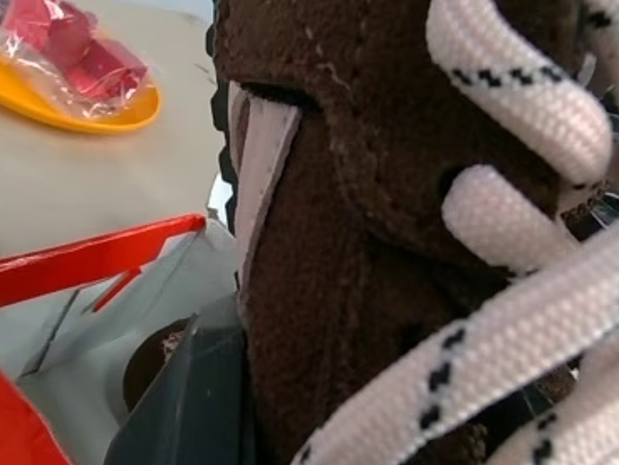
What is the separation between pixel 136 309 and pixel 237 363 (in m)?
0.258

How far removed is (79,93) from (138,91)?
0.061 m

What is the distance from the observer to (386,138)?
61 millimetres

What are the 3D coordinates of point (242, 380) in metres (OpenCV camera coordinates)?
(-0.007, 0.015, 0.066)

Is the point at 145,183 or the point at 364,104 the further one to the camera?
the point at 145,183

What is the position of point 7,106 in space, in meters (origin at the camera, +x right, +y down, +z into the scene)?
(-0.192, -0.080, 0.415)

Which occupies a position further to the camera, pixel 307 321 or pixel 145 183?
pixel 145 183

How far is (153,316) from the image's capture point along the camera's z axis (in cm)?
32.7

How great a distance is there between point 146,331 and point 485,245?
0.291 metres

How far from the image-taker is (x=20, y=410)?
17.4cm

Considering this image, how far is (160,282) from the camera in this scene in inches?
12.29

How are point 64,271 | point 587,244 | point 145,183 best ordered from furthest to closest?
point 145,183 > point 64,271 > point 587,244

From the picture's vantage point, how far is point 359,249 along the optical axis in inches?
2.41

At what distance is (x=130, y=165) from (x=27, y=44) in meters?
0.106

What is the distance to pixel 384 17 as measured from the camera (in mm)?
62

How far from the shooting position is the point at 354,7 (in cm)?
6.4

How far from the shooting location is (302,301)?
63 millimetres

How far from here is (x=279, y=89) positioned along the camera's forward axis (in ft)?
0.233

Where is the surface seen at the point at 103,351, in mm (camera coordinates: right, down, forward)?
(-99, 57, 310)

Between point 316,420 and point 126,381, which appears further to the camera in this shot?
point 126,381

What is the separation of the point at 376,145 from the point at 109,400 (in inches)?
10.25

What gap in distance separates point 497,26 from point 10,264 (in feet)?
0.629

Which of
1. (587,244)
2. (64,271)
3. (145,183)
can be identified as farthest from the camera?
(145,183)
